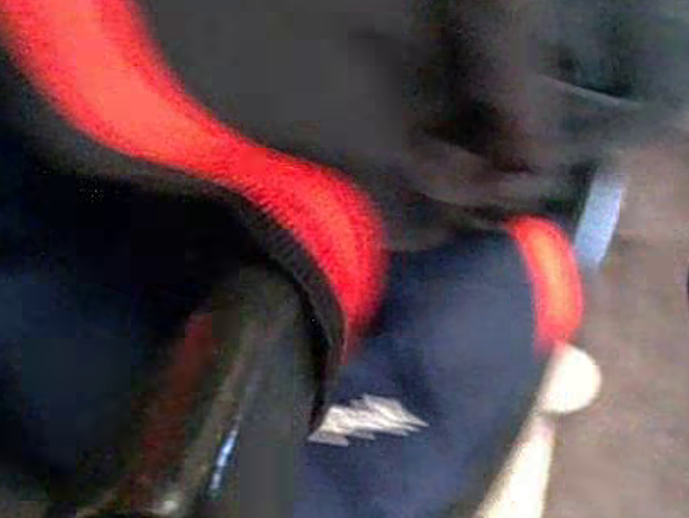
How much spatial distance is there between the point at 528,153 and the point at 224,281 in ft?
0.305

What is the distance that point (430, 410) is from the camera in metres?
0.140

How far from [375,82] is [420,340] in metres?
0.051

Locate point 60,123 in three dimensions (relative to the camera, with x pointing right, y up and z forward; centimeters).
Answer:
(-3.4, 1.6, 8.6)

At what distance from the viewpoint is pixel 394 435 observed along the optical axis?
0.446 ft

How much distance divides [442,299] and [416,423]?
0.026 metres

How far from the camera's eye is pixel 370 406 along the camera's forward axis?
0.134m

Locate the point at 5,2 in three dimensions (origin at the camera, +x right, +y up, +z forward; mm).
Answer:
(-39, 29, 81)

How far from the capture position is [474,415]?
14.7 cm

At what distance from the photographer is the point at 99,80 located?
87 millimetres

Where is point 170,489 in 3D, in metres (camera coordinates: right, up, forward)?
(-0.014, -0.019, 0.058)

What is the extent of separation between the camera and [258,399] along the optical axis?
6.8 centimetres

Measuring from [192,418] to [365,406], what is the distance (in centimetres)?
7.5

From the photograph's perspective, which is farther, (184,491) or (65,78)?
(65,78)

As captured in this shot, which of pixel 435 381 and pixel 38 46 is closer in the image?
pixel 38 46

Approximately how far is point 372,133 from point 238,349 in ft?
0.219

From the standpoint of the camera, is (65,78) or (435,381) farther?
(435,381)

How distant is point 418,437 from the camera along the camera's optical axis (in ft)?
0.455

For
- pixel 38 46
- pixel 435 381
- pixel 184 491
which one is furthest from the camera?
pixel 435 381

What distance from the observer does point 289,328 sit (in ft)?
0.251

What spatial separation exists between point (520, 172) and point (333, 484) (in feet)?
0.257

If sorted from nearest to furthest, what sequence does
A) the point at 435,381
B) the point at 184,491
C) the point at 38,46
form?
the point at 184,491 < the point at 38,46 < the point at 435,381

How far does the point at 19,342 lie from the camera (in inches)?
4.01
